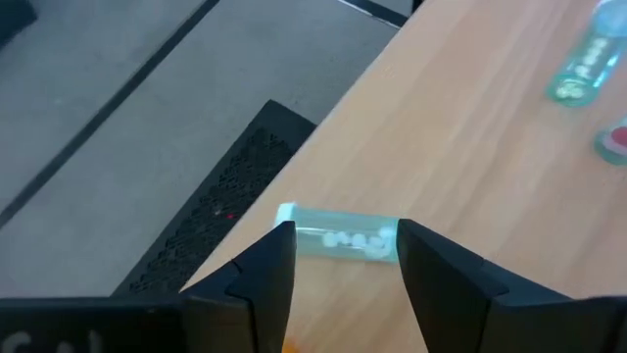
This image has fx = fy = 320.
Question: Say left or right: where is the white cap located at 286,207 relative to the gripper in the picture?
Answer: Left

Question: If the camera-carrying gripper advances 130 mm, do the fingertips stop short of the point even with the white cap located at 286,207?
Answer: No

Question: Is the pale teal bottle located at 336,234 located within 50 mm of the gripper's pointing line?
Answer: Yes

